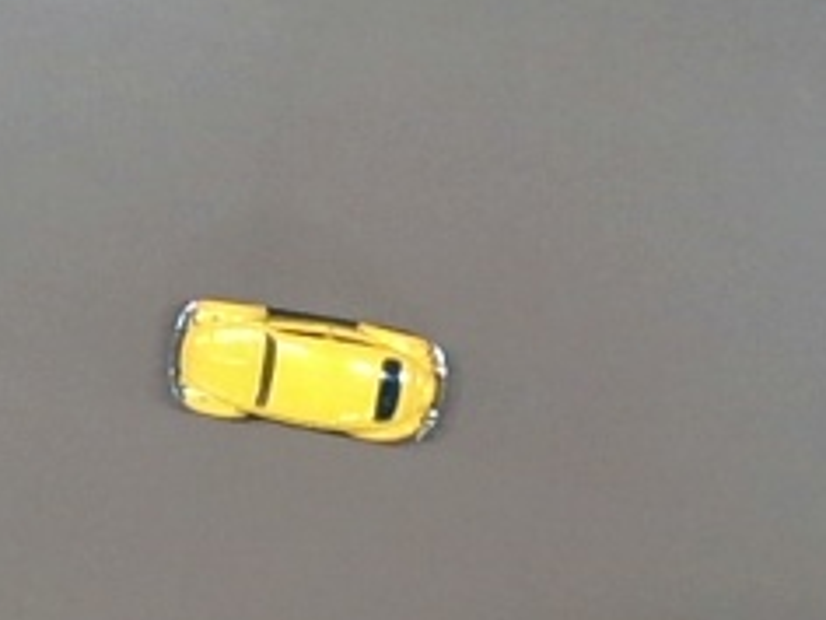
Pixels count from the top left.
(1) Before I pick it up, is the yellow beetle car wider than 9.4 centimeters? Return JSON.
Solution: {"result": false}
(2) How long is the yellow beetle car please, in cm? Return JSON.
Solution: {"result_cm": 11.1}
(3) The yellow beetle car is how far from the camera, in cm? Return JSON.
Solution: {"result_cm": 54.3}
